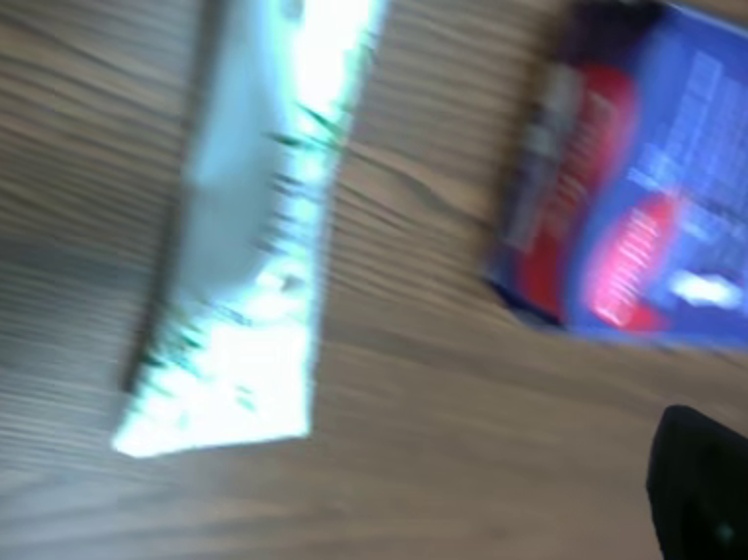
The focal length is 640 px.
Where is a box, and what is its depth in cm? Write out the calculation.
Location: (700, 134)
Edges: (627, 339), (734, 26)
Span in pixels = sqrt((734 - 627)^2 + (339 - 26)^2) = 331 px
True span: about 11.9 cm
Depth = focal length * true span / span in pixels = 640 * 11.9 / 331 = 23.0 cm
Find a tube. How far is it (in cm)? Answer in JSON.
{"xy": [224, 378], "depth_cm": 22.3}
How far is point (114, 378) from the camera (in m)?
0.245
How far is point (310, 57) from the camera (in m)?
0.184
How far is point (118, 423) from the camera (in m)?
0.251
